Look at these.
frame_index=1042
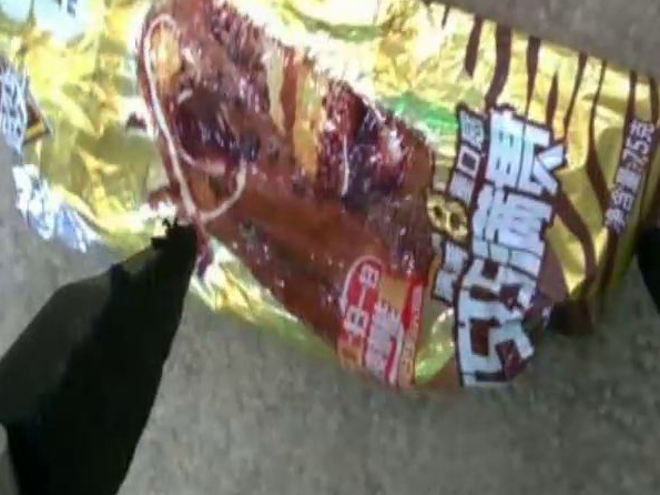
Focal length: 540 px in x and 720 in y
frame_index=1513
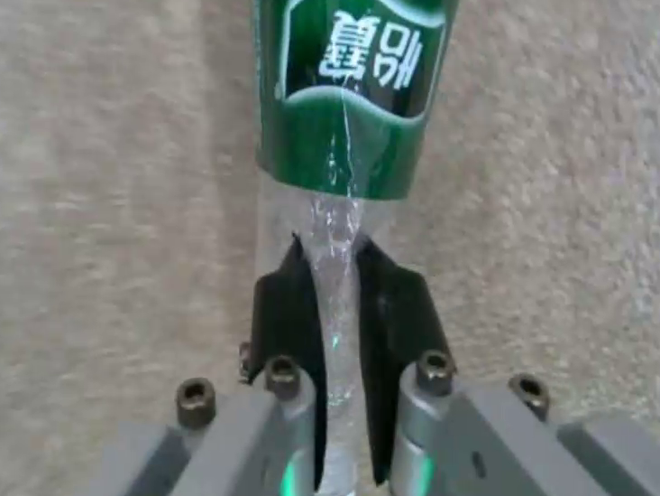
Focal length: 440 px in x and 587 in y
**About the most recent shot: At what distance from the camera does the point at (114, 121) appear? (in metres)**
0.170 metres.

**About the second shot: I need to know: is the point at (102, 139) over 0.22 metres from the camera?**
No.

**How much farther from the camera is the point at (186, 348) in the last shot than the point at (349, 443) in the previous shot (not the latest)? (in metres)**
0.029 metres.

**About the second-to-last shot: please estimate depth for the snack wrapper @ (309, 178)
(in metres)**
0.141 metres.

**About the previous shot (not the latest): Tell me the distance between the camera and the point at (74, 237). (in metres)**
0.171 metres.

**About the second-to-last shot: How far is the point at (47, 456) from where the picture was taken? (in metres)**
0.077 metres.

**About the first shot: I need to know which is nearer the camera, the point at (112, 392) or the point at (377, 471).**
The point at (112, 392).

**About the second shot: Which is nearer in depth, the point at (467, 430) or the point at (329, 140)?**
The point at (467, 430).

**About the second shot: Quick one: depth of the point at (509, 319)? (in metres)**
0.190 metres.

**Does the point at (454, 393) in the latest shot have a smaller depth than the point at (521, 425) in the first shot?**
Yes.

